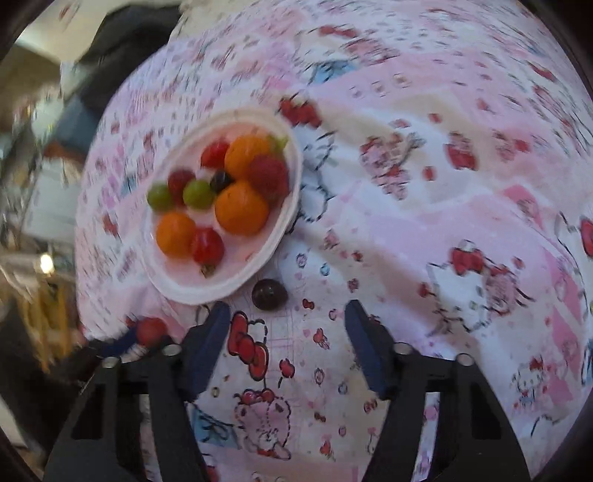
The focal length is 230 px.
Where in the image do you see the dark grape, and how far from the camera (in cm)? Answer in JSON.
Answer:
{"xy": [270, 293], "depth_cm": 15.9}

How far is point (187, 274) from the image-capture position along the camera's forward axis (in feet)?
0.67

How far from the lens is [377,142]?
0.487 feet

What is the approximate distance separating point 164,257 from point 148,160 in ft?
0.52

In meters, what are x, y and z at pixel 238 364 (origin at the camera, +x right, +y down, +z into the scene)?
(-0.038, 0.093, 0.161)

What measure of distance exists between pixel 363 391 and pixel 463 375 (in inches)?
3.15

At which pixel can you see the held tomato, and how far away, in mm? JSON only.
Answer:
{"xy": [151, 330], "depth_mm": 151}

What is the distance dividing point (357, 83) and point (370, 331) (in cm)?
19.6

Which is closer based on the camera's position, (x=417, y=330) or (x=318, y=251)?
(x=417, y=330)

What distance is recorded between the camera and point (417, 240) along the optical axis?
0.399 ft

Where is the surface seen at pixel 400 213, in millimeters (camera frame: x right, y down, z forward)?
(74, -22, 136)

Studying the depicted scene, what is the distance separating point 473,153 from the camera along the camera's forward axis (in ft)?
0.37

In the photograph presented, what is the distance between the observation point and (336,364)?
131mm

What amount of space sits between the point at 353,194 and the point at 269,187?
0.06 metres

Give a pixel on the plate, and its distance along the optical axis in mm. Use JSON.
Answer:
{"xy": [285, 219], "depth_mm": 153}

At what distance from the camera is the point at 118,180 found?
0.30 m

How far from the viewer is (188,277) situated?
20.0cm

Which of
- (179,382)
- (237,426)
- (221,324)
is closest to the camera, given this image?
(179,382)

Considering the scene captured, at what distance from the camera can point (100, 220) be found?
288mm

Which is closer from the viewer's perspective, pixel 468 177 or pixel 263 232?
pixel 468 177
